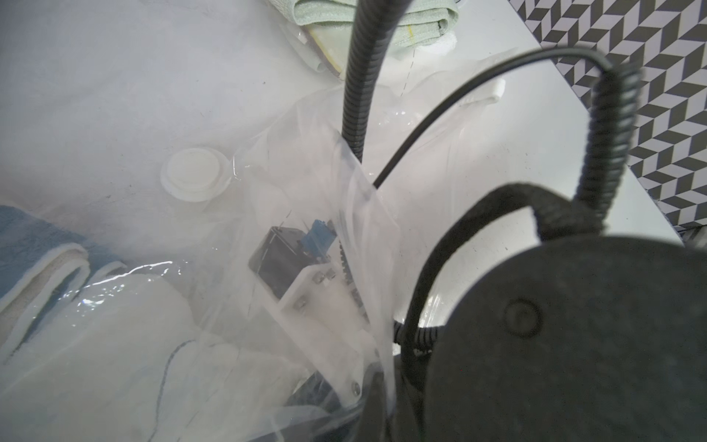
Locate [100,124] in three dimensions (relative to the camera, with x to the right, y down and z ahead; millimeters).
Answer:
(-238, -87, 224)

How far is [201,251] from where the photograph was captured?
217 millimetres

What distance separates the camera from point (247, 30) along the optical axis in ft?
0.93

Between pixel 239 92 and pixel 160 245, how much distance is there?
163mm

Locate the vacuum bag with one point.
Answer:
(317, 153)

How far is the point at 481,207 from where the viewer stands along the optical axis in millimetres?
76

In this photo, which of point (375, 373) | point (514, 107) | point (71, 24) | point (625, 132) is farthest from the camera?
point (514, 107)

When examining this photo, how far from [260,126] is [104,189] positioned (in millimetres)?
141

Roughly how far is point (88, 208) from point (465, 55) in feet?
1.50

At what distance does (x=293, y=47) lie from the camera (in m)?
0.29

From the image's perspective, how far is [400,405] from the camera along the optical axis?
0.07 metres

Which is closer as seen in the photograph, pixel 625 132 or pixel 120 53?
pixel 625 132

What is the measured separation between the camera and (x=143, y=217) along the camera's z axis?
21.3cm

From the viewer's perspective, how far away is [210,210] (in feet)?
0.74

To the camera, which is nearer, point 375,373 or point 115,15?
point 375,373

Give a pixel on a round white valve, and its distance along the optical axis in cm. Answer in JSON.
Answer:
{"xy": [195, 174], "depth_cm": 23.1}

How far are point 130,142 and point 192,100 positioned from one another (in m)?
0.07

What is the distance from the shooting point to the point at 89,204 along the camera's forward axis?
0.21m

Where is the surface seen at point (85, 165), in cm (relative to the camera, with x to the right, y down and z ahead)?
(-24.0, -5.0, 21.4)
